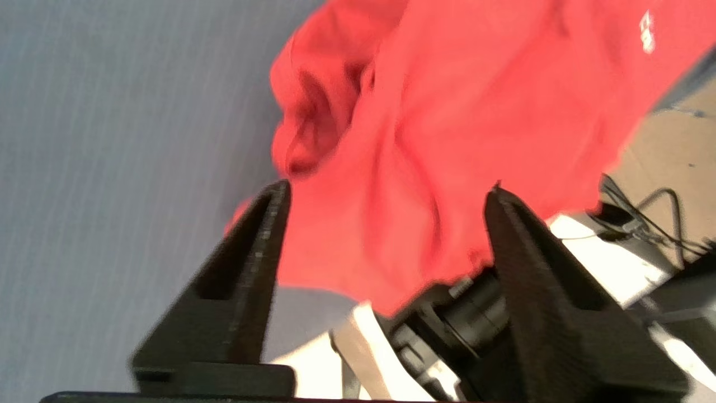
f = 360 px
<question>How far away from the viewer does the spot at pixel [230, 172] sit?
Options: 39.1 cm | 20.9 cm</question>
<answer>20.9 cm</answer>
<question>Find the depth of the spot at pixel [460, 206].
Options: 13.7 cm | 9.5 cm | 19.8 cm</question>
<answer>19.8 cm</answer>
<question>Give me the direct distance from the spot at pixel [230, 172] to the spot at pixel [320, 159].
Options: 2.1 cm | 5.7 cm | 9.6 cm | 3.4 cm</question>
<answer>5.7 cm</answer>
